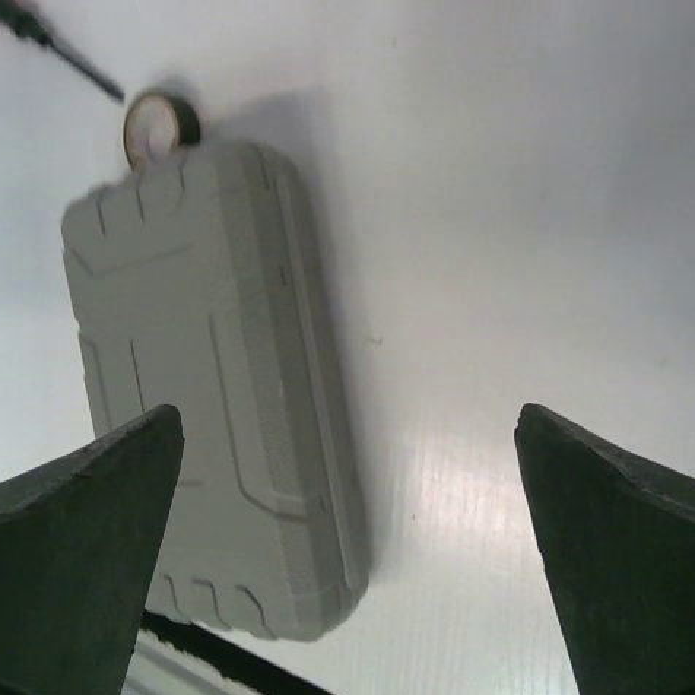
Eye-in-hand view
real length of the grey case in mm? Just the number. Answer: 192
What's the camera depth reading for the small screwdriver in mm? Just the number. Answer: 312
